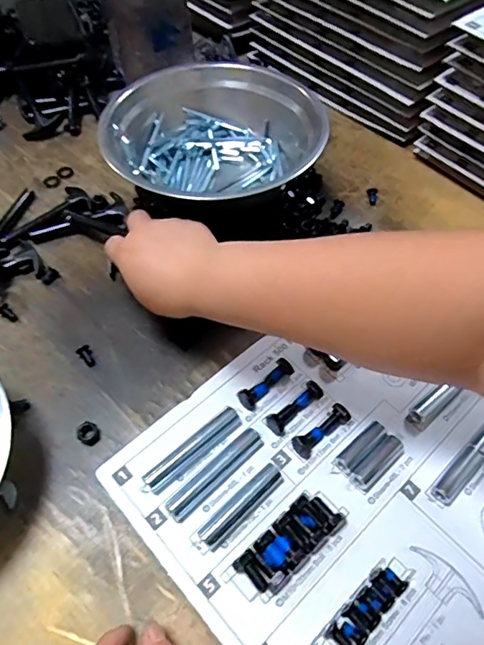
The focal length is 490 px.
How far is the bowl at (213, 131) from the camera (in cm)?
49.0
